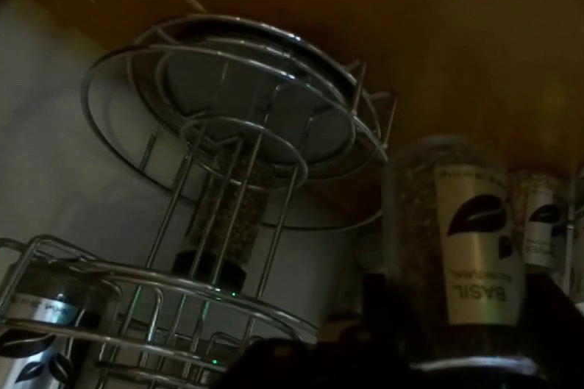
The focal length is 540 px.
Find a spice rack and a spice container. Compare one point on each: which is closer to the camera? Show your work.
Spice rack: at (254, 53), depth: about 27.1 cm
Spice container: at (450, 257), depth: about 14.6 cm
Compare the depths: 14.6 < 27.1
Closer: spice container
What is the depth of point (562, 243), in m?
0.317
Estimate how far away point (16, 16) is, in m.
0.307
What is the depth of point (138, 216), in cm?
36.1
